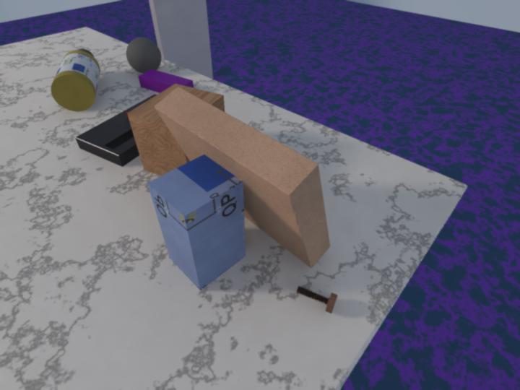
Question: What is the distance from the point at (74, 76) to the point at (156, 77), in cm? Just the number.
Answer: 11.8

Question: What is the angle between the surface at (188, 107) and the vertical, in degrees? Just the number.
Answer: 70

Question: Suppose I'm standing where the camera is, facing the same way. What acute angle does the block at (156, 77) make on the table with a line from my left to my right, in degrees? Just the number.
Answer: 30

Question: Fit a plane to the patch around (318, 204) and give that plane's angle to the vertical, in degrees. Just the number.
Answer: 0

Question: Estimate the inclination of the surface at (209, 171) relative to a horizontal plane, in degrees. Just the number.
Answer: 0

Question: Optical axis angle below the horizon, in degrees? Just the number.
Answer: 43

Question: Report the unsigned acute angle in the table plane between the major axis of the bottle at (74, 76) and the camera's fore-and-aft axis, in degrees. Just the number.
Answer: 16

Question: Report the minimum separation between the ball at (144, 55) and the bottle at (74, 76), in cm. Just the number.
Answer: 4.6

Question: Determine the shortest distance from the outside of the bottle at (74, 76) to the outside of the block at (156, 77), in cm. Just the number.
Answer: 5.8

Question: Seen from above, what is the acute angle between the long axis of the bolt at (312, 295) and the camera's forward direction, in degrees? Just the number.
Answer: 65

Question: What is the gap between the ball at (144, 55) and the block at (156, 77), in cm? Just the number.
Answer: 1.0

